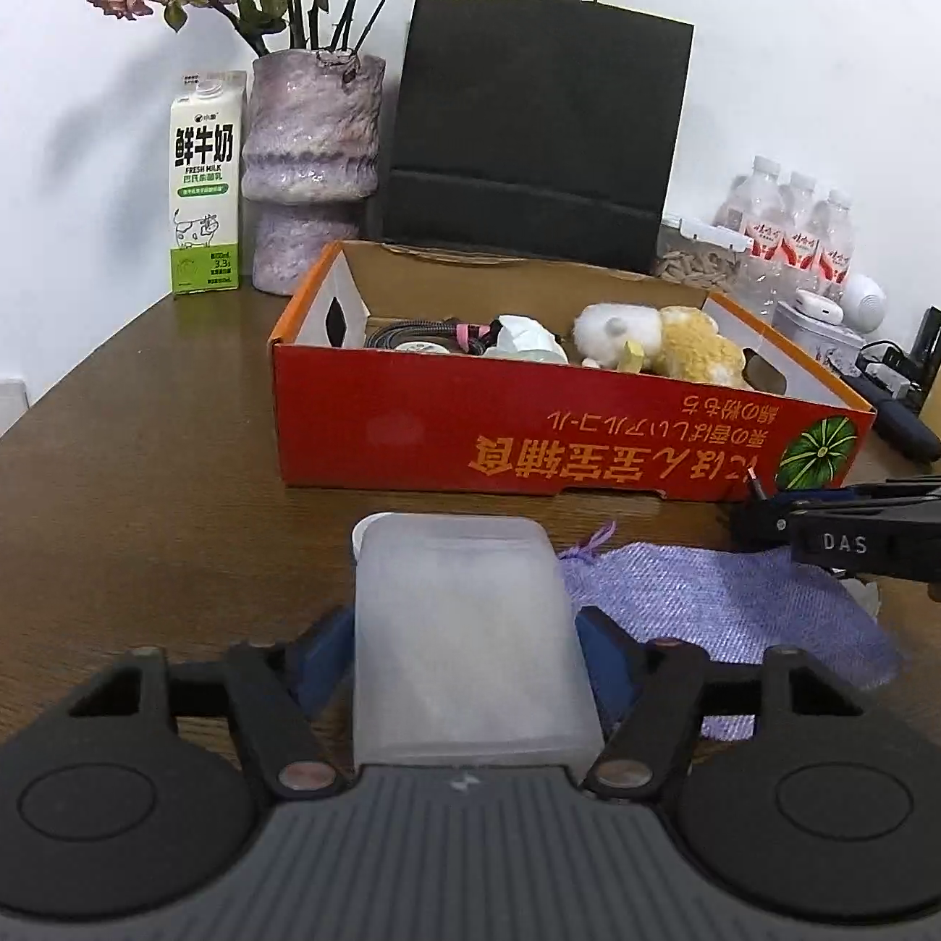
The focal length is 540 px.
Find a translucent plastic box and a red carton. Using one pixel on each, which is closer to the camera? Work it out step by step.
Translucent plastic box: at (465, 638), depth ≈ 12.7 cm
Red carton: at (509, 435), depth ≈ 23.0 cm
Comparison: 12.7 < 23.0
Closer: translucent plastic box
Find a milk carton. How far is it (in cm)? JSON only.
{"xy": [206, 189], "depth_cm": 41.2}
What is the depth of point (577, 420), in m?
0.228
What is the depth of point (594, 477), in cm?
25.0
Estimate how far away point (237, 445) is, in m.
0.264
